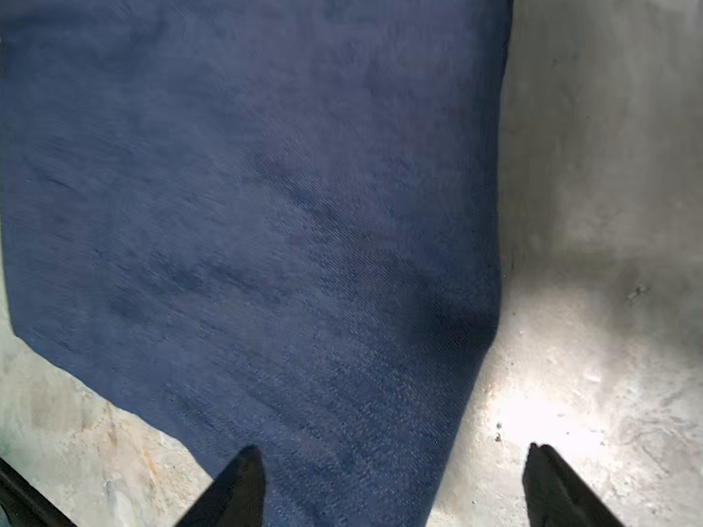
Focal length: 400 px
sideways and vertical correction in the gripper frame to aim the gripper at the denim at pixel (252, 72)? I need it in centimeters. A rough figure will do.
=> 5 cm to the left, 8 cm up
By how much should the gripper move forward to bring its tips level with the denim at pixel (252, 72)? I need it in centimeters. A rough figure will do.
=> 8 cm
